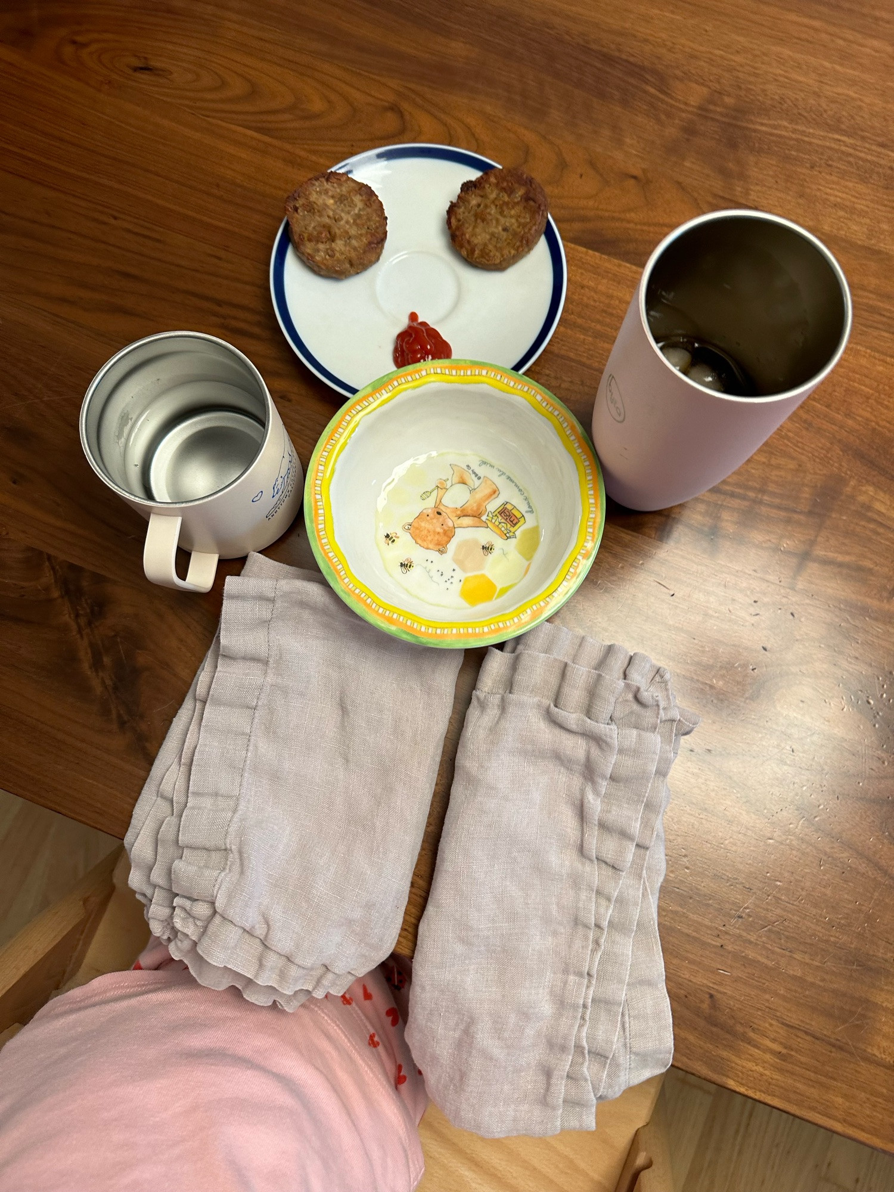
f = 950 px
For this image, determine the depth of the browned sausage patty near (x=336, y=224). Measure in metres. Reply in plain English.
The browned sausage patty near (x=336, y=224) lies at roughly 0.528 m from the camera.

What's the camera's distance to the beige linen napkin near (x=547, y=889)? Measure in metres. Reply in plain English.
From the lens, the beige linen napkin near (x=547, y=889) is about 0.478 m away.

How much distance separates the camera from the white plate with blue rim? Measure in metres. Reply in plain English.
In camera coordinates, the white plate with blue rim has a depth of 0.542 m.

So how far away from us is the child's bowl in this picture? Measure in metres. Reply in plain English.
The image puts the child's bowl at a depth of 0.523 m.

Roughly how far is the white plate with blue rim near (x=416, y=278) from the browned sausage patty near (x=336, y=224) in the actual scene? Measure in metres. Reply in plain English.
The 3D distance between the white plate with blue rim near (x=416, y=278) and the browned sausage patty near (x=336, y=224) comes to 0.053 m.

